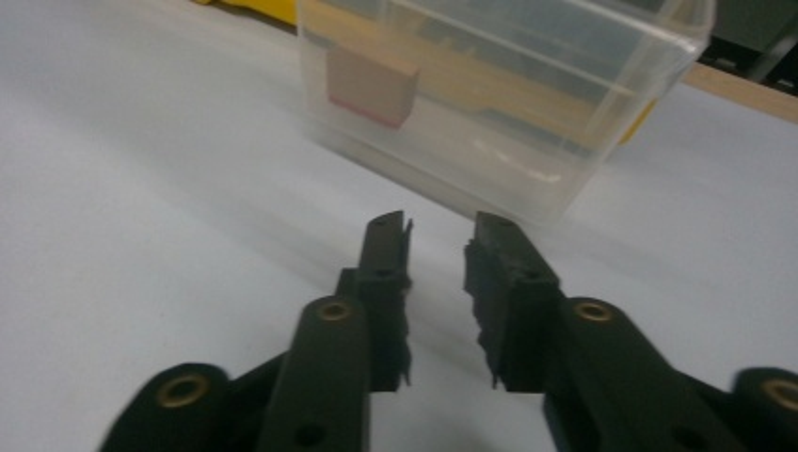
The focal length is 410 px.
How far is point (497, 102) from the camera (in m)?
0.13
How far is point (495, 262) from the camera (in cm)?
8.7
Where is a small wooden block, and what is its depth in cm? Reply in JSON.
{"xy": [373, 80], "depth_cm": 14.7}
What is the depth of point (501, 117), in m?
0.14
